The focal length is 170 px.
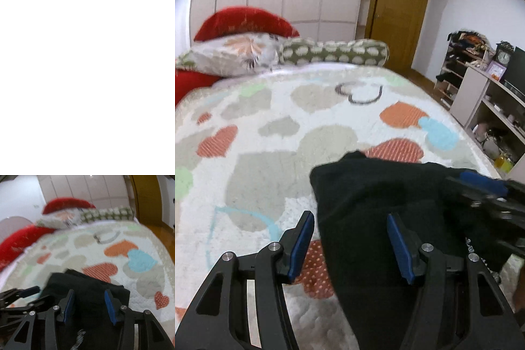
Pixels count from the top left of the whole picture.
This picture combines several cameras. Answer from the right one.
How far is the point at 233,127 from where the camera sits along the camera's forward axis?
24.1 cm

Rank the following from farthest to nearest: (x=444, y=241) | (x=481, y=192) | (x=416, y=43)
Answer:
1. (x=416, y=43)
2. (x=444, y=241)
3. (x=481, y=192)

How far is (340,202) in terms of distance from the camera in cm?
13.1

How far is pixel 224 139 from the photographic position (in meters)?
0.221

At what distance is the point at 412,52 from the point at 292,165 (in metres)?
3.247

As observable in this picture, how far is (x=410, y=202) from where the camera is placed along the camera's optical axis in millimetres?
136

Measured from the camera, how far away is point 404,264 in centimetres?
7.3

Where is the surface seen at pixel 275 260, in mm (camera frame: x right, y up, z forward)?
(-36, -42, 67)

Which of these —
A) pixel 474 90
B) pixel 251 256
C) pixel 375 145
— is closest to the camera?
pixel 251 256

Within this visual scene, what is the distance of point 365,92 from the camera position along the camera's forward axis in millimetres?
349

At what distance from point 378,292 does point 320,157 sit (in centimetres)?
17.0

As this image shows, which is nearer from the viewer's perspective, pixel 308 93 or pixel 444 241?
pixel 444 241

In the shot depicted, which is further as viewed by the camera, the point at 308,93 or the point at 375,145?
the point at 308,93

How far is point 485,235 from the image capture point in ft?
0.390

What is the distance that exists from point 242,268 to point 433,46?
309.2cm

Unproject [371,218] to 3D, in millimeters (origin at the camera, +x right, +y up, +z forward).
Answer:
(17, -33, 124)

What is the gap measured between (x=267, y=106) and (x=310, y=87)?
0.377ft

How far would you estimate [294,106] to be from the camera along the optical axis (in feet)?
0.954

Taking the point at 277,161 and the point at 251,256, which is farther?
the point at 277,161

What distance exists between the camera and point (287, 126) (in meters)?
0.250

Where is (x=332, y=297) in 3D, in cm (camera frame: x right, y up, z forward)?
(-1.5, -10.6, 11.5)

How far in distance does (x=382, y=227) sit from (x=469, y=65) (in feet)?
5.661

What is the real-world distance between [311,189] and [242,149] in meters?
0.134
